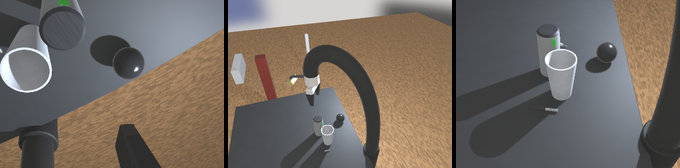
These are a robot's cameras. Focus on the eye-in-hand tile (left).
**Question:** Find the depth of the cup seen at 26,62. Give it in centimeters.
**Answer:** 36.7 cm

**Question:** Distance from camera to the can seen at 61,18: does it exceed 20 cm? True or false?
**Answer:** True

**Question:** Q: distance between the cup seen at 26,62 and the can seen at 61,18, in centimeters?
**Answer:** 14.8 cm

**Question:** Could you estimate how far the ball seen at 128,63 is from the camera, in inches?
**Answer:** 15.8 in

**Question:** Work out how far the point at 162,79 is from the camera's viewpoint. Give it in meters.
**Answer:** 1.638 m

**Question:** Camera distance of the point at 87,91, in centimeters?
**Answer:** 47.9 cm

